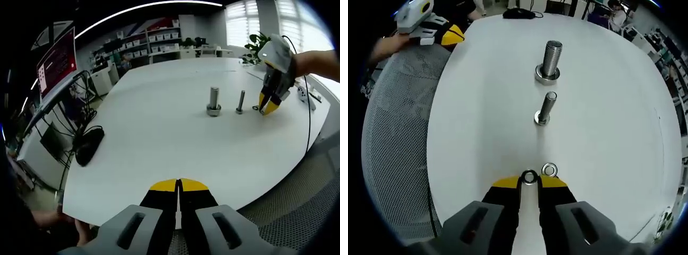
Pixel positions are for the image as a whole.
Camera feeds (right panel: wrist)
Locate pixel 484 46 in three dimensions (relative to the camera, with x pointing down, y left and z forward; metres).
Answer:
(-0.185, 0.090, 0.198)

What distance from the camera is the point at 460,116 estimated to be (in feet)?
0.491

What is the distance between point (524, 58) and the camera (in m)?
0.180

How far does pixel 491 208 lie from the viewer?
0.186ft

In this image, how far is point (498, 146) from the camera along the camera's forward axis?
13.7 centimetres

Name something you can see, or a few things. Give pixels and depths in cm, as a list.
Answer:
- white table (481, 133): 14.2 cm
- thick threaded stud (549, 61): 12.4 cm
- small steel washer (529, 176): 12.5 cm
- thin threaded stud (545, 108): 11.4 cm

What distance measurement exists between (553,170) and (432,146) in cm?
18.8

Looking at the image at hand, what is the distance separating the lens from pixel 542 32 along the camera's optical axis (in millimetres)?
213

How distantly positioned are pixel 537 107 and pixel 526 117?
21mm

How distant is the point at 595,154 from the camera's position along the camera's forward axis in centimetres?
13.1

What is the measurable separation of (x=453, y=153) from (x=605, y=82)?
293 millimetres

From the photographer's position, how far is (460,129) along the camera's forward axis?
0.472 feet

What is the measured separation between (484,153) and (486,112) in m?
0.056

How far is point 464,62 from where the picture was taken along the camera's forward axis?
18.5 cm

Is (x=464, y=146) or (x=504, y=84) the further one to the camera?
(x=504, y=84)

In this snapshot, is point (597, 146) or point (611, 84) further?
point (611, 84)

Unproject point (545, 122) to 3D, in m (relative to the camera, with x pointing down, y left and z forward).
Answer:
(-0.005, -0.027, 0.143)

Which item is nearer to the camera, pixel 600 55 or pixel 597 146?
pixel 597 146
